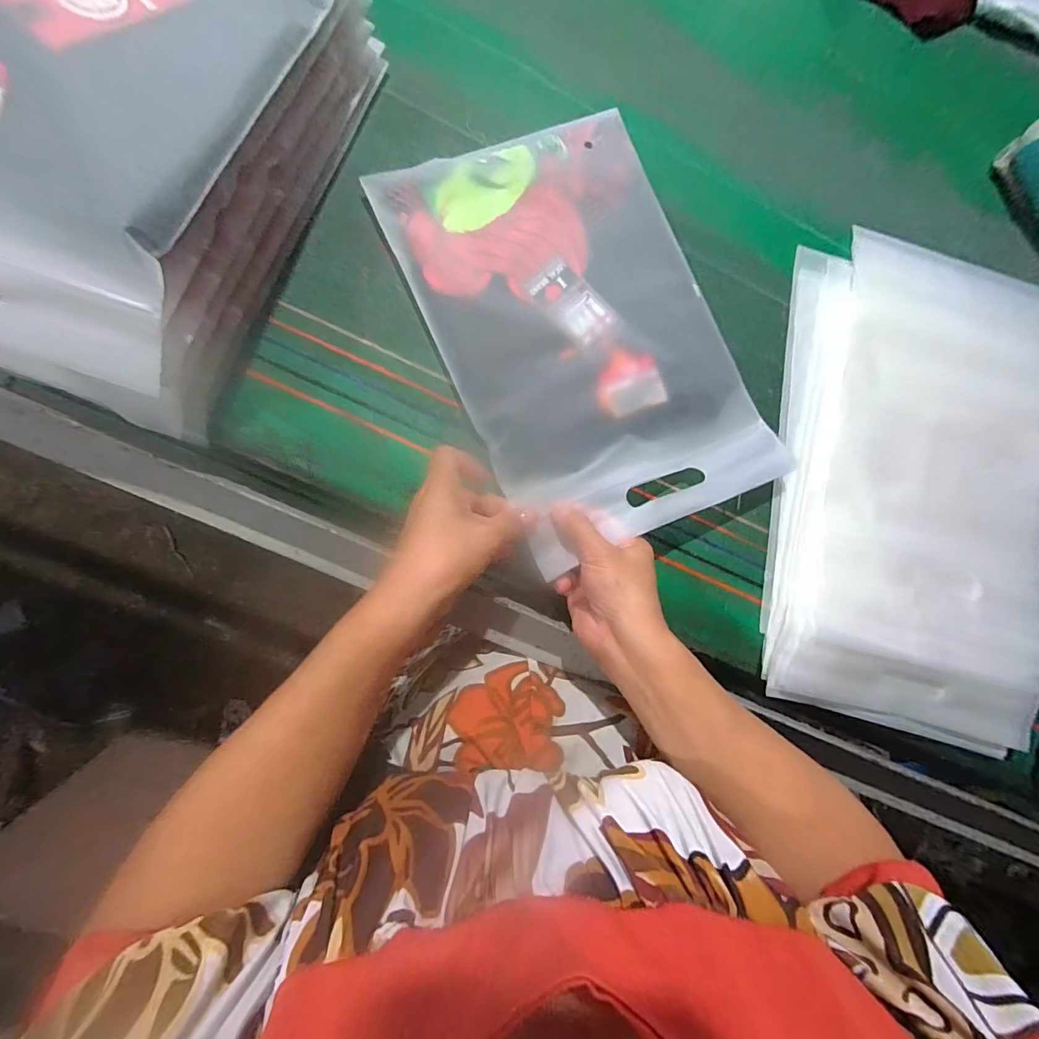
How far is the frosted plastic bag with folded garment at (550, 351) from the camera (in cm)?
37.7
